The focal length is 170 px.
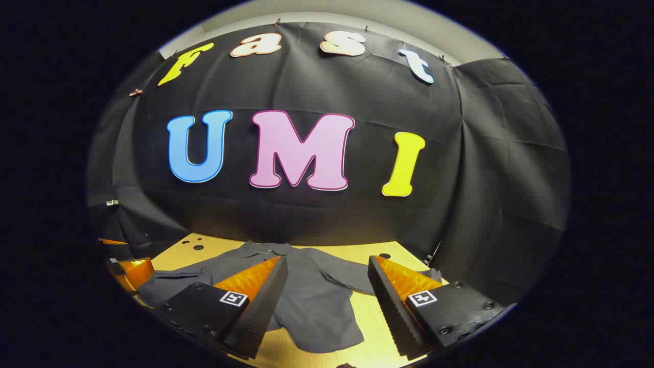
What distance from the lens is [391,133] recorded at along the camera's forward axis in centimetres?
58.7

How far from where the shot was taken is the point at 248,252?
1.913 ft

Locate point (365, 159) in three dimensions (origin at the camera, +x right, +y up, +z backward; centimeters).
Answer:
(14.3, 12.6, -60.2)

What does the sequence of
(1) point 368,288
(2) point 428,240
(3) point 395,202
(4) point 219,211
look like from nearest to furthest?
(1) point 368,288, (4) point 219,211, (3) point 395,202, (2) point 428,240

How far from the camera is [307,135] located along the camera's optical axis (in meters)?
0.528

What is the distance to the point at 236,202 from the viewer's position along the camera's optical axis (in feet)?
1.908

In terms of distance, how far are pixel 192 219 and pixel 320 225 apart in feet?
2.116

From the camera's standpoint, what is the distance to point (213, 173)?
1.657ft

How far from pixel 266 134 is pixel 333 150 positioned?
24.0cm

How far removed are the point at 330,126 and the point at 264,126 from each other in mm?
228

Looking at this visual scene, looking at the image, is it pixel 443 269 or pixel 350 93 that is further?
pixel 443 269

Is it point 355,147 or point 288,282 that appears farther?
point 355,147

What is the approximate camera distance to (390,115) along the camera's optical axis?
1.844ft

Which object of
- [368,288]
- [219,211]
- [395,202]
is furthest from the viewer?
[395,202]

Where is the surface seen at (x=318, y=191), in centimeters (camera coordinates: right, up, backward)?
(-3.7, -1.3, -61.2)

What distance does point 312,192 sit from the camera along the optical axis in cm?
61.2

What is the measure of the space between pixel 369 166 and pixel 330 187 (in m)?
0.179

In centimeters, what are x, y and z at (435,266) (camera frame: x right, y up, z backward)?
(61.9, -50.6, -69.1)

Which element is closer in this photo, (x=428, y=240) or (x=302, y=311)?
(x=302, y=311)

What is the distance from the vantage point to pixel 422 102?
566 millimetres

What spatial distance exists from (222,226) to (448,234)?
1.157 m

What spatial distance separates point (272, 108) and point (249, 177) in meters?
0.289

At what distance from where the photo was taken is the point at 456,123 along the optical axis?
2.067ft
